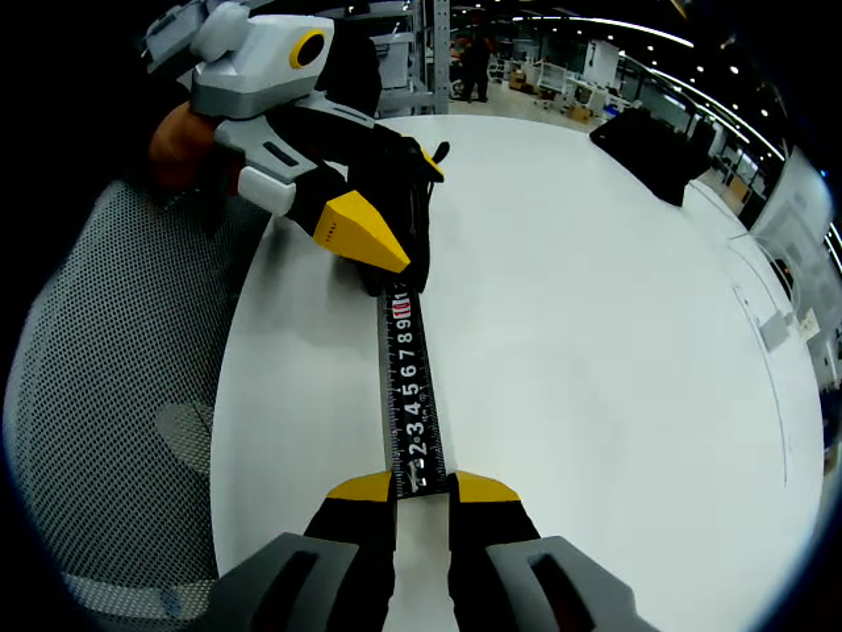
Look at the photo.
The estimated width of the tape measure @ <416, 454> is 2.3 centimeters.
Relative to the camera, the tape measure @ <416, 454> sits at a depth of 11.1 centimeters.
